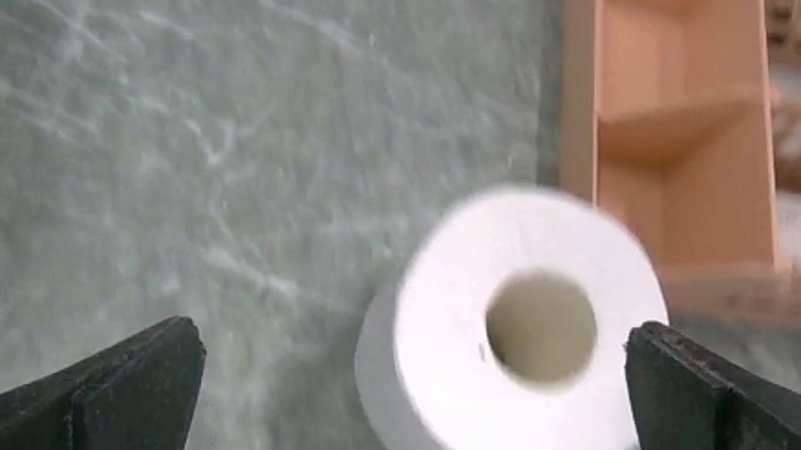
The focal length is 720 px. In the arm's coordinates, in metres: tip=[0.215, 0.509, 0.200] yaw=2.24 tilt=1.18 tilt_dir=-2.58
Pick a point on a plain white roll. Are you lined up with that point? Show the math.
Plain white roll: at (520, 335)
Spot straight below the gripper: (327, 399)
Error right in the image ≈ 0.062 m
Error up in the image ≈ 0.019 m
Image right, in the arm's axes = (cos(yaw), sin(yaw)) = (cos(2.24), sin(2.24)) = (-0.620, 0.784)
Image up, in the arm's axes = (-sin(yaw), cos(yaw)) = (-0.784, -0.620)
Move = error right × image right + error up × image up = 0.062 × (-0.620, 0.784) + 0.019 × (-0.784, -0.620) = (-0.053, 0.037) m
New position = tip + move = (0.215, 0.509) + (-0.053, 0.037) = (0.162, 0.546) m
Distance to move = √((-0.053)² + 0.037²) = 0.065 m
Lined up (within 0.02 m)? 0.065 ≥ 0.02, so no
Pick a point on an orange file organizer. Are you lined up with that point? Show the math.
Orange file organizer: at (648, 88)
Spot straight below the gripper: (327, 399)
Error right in the image ≈ 0.160 m
Error up in the image ≈ 0.165 m
Image right, in the arm's axes = (cos(yaw), sin(yaw)) = (cos(2.24), sin(2.24)) = (-0.620, 0.784)
Image up, in the arm's axes = (-sin(yaw), cos(yaw)) = (-0.784, -0.620)
Move = error right × image right + error up × image up = 0.160 × (-0.620, 0.784) + 0.165 × (-0.784, -0.620) = (-0.229, 0.023) m
New position = tip + move = (0.215, 0.509) + (-0.229, 0.023) = (-0.014, 0.532) m
Distance to move = √((-0.229)² + 0.023²) = 0.230 m
Lined up (within 0.02 m)? 0.230 ≥ 0.02, so no
